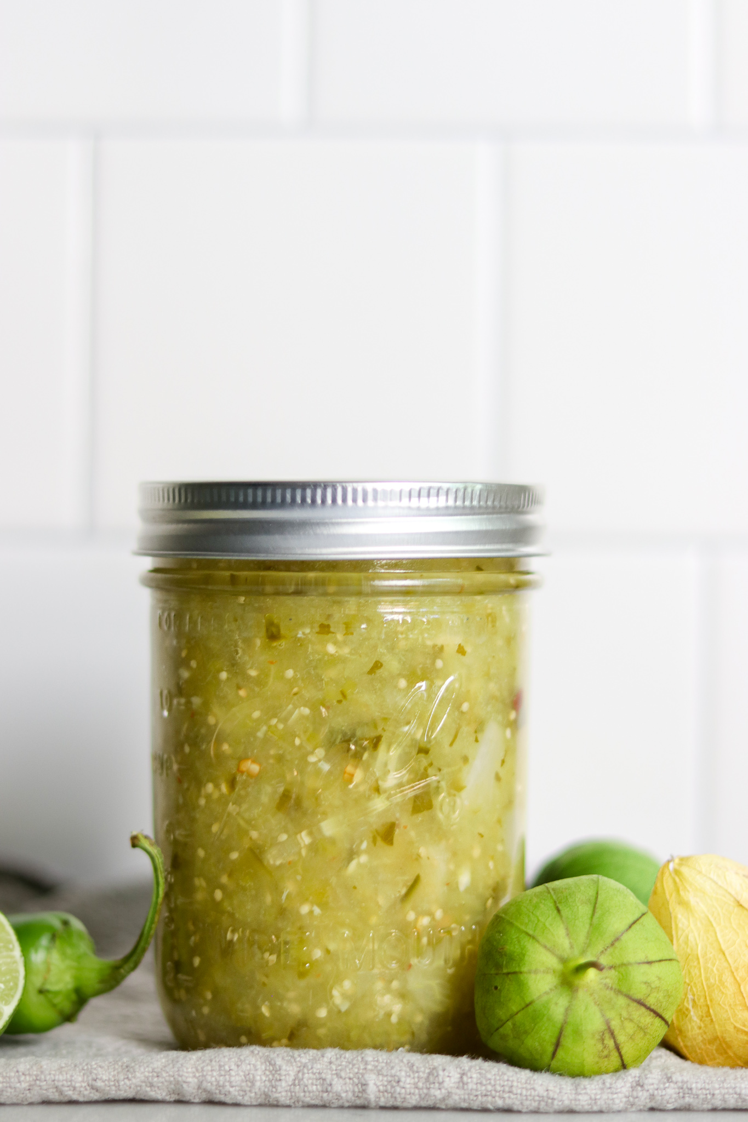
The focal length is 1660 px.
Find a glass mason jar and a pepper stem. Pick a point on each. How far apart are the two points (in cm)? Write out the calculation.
Glass mason jar: pixel (335, 753), depth ≈ 35.6 cm
Pepper stem: pixel (142, 943), depth ≈ 37.3 cm
Offset across the image ≈ 6.3 cm
Depth offset = 37.3 - 35.6 = 1.7 cm
Total distance = sqrt(offset across the image^2 + depth offset^2) = sqrt(6.3^2 + 1.7^2) = 6.5 cm
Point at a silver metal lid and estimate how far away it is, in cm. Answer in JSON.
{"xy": [338, 522], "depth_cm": 35.4}
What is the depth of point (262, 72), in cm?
49.0
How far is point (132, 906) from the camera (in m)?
0.465
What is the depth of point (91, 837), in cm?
50.4
